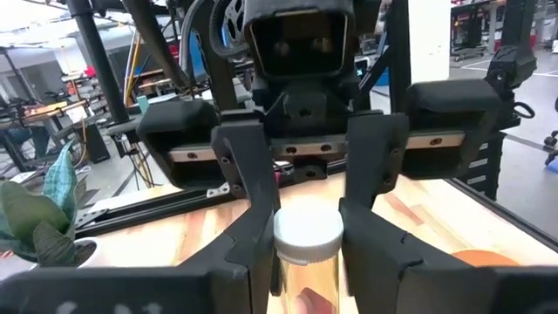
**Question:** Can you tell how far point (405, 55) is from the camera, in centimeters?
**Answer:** 53.5 centimeters

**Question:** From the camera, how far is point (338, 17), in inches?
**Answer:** 4.8 inches

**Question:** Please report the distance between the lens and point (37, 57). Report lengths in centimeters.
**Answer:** 385.4 centimeters

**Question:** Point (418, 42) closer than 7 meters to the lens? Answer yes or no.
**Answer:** yes

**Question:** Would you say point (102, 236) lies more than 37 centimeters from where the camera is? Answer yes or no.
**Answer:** yes

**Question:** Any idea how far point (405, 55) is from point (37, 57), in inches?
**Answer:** 198.6 inches

